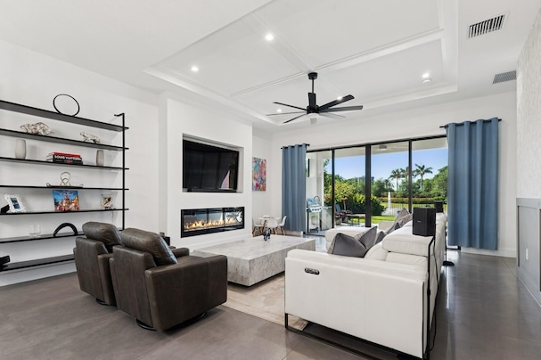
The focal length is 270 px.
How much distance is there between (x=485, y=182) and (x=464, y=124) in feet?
3.80

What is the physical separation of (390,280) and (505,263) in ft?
13.7

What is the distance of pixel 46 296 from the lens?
10.0 ft

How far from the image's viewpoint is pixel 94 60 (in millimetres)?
3905

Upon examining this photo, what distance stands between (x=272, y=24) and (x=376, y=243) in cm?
271

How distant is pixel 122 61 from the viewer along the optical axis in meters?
3.97

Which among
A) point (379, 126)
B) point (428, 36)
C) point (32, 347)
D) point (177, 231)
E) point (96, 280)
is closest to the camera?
point (32, 347)

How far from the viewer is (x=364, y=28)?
336 cm

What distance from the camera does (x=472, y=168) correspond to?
17.2ft

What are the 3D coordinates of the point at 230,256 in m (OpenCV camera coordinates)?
(-0.52, 0.98, 3.51)

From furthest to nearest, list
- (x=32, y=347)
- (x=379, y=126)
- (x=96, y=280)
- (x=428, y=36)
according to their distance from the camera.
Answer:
(x=379, y=126), (x=428, y=36), (x=96, y=280), (x=32, y=347)

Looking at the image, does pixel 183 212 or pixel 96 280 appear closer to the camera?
pixel 96 280

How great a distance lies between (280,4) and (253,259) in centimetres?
288

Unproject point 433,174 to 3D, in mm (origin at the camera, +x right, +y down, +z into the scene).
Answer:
(3506, -121, 5935)

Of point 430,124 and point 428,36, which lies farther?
point 430,124

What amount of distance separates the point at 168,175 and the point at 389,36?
4093mm

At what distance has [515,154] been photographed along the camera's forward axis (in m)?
4.95

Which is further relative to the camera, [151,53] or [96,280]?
[151,53]

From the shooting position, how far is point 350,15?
3133 mm

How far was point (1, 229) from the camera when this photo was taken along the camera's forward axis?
11.1 ft

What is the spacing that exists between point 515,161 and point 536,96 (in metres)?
2.55

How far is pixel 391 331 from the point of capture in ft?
5.88

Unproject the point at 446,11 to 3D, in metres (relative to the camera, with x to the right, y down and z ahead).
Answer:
(1.91, -1.83, 3.00)
